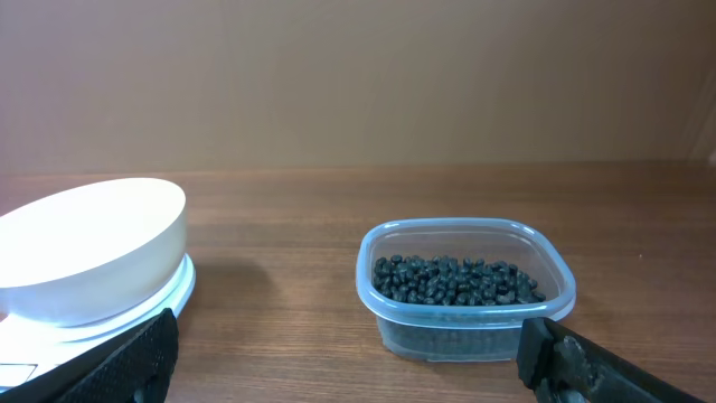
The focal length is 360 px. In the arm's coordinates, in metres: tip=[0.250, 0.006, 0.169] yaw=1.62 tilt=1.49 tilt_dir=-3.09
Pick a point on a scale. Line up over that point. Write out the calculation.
Scale: at (38, 345)
Going straight down, the gripper lands: below the image
Error right in the image ≈ -0.266 m
Error up in the image ≈ 0.133 m
Image right, in the arm's axes = (cos(yaw), sin(yaw)) = (cos(1.62), sin(1.62)) = (-0.049, 0.999)
Image up, in the arm's axes = (-sin(yaw), cos(yaw)) = (-0.999, -0.049)
Move = error right × image right + error up × image up = -0.266 × (-0.049, 0.999) + 0.133 × (-0.999, -0.049) = (-0.120, -0.272) m
Goal = tip + move = (0.250, 0.006) + (-0.120, -0.272) = (0.130, -0.266) m
Distance to move = √((-0.120)² + (-0.272)²) = 0.297 m
Lined up before the move (within 0.02 m)? 0.297 ≥ 0.02, so no
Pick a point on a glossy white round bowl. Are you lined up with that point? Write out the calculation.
Glossy white round bowl: at (93, 241)
Going straight down, the gripper lands: below the image
Error right in the image ≈ -0.278 m
Error up in the image ≈ 0.239 m
Image right, in the arm's axes = (cos(yaw), sin(yaw)) = (cos(1.62), sin(1.62)) = (-0.049, 0.999)
Image up, in the arm's axes = (-sin(yaw), cos(yaw)) = (-0.999, -0.049)
Move = error right × image right + error up × image up = -0.278 × (-0.049, 0.999) + 0.239 × (-0.999, -0.049) = (-0.225, -0.289) m
Goal = tip + move = (0.250, 0.006) + (-0.225, -0.289) = (0.025, -0.283) m
Distance to move = √((-0.225)² + (-0.289)²) = 0.366 m
Lined up (within 0.02 m)? 0.366 ≥ 0.02, so no
